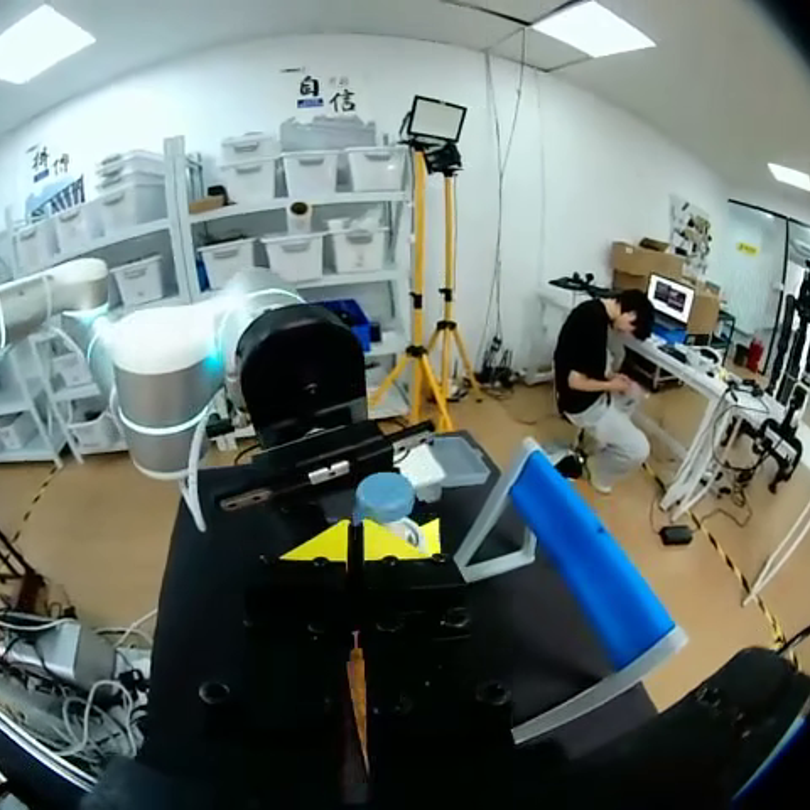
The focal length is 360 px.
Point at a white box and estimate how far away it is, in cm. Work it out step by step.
Location: (292, 253)
Edges: (268, 260), (321, 256)
Apparent size = sqrt((321 - 268)^2 + (260 - 256)^2) = 53 px
Actual size ≈ 24.9 cm
Depth = focal length * actual size / apparent size = 360 * 24.9 / 53 = 169.1 cm
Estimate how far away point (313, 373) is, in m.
0.18
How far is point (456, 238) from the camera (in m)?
2.23
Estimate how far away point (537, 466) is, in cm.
35.7
